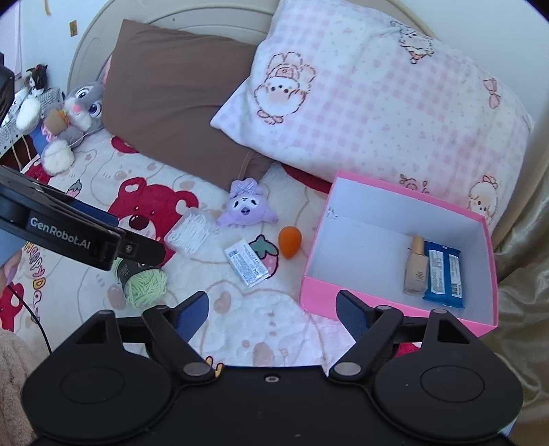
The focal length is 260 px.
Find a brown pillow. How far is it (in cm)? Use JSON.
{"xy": [178, 93], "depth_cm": 50.7}
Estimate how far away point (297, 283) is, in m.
0.40
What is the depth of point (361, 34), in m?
0.34
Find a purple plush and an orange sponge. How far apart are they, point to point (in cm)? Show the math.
Purple plush: at (245, 208), depth ~ 45.5 cm
Orange sponge: at (290, 241), depth ~ 41.9 cm
Difference in the image plane ~ 9.7 cm
Depth difference = 45.5 - 41.9 = 3.6 cm
Straight-line distance = sqrt(difference in the image plane**2 + depth difference**2) = sqrt(9.7**2 + 3.6**2) = 10.3 cm
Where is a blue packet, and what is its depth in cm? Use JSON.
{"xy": [443, 274], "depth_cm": 36.9}
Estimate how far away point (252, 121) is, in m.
0.44
